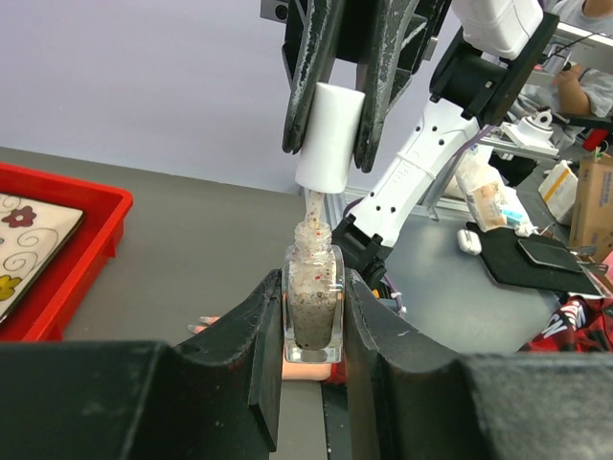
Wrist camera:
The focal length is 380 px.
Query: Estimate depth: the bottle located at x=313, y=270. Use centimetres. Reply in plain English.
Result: About 12.4 cm from the camera.
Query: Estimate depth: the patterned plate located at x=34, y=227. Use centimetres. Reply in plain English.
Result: About 51.9 cm from the camera.
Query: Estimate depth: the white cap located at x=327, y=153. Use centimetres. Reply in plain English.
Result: About 10.9 cm from the camera.
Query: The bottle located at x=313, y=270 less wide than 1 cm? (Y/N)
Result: N
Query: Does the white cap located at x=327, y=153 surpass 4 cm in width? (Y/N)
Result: N
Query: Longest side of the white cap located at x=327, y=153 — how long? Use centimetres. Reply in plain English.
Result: It comes to about 3.0 cm.
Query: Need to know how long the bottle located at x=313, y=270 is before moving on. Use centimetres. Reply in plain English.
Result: Around 4.9 cm long.
